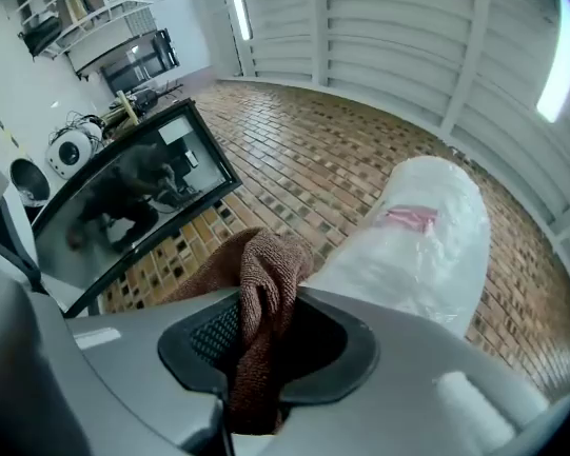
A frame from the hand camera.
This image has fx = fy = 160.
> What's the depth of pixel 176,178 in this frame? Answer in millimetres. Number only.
458
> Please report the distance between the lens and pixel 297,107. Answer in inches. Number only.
44.5
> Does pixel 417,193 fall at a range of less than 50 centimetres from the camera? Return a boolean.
true
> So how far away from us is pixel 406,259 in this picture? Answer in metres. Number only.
0.158
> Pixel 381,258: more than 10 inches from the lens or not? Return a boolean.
false
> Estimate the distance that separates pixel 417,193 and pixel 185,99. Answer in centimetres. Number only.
70.2
